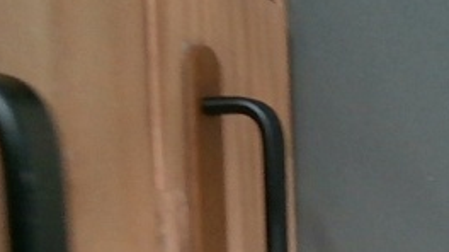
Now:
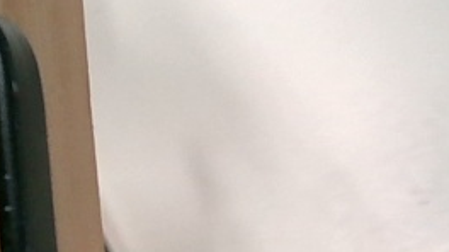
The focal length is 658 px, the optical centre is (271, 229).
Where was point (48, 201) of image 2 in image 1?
moved
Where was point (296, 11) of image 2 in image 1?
out of view
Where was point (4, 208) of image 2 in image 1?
moved
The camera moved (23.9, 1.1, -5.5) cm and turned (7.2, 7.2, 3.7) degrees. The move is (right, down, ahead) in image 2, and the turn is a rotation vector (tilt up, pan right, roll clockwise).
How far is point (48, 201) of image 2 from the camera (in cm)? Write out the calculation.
Same point in image 1: it moved, so can't triangulate
Estimated depth ≈ 13.8 cm
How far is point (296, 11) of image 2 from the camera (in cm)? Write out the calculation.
Same point in image 1: out of view, so can't triangulate
Estimated depth ≈ 39.2 cm
